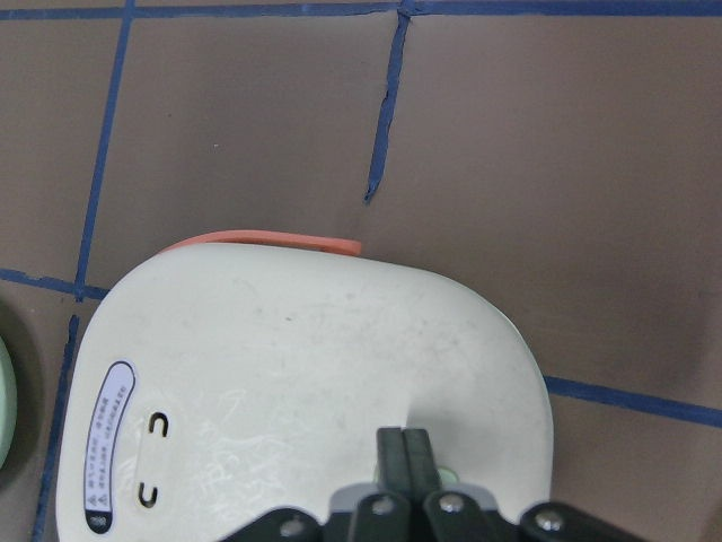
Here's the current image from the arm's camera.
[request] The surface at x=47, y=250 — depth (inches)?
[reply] 18.1 in
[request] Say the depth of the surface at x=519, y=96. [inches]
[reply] 13.6 in
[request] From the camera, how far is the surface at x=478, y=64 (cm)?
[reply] 35.5 cm
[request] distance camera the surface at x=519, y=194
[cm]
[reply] 34.1 cm
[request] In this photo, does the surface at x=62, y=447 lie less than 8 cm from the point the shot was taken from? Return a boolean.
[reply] false
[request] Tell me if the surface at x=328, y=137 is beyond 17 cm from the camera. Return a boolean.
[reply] true
